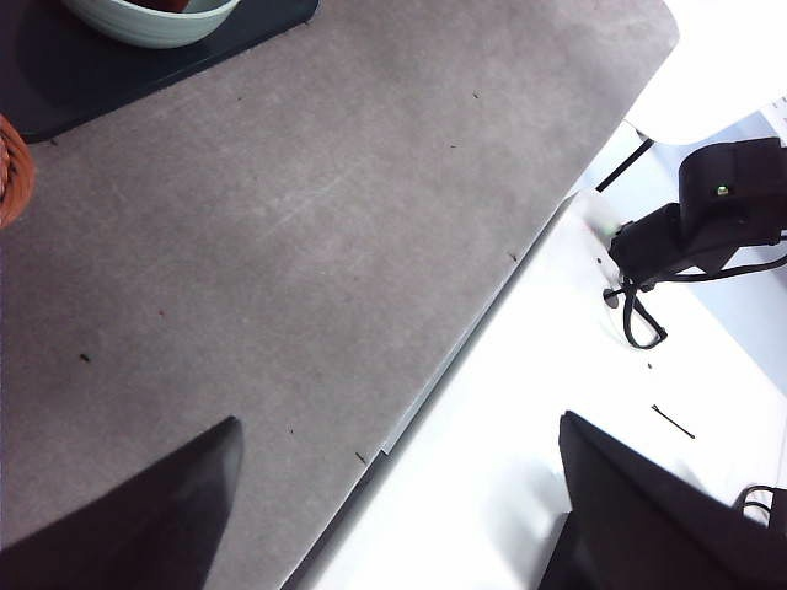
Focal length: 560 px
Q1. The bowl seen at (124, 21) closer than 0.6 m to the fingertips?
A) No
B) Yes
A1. B) Yes

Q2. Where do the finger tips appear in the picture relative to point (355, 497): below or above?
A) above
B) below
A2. A) above

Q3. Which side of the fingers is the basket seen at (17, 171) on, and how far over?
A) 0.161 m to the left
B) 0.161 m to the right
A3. A) 0.161 m to the left

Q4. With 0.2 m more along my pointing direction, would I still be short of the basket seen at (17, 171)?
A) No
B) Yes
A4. A) No

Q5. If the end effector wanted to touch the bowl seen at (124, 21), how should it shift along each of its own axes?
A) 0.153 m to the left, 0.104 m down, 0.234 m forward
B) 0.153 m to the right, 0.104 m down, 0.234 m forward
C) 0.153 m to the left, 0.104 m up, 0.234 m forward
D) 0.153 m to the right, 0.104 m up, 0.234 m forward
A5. C) 0.153 m to the left, 0.104 m up, 0.234 m forward

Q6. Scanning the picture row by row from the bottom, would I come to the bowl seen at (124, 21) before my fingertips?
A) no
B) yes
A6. A) no

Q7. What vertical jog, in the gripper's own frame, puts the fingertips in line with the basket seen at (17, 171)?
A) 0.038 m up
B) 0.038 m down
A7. A) 0.038 m up

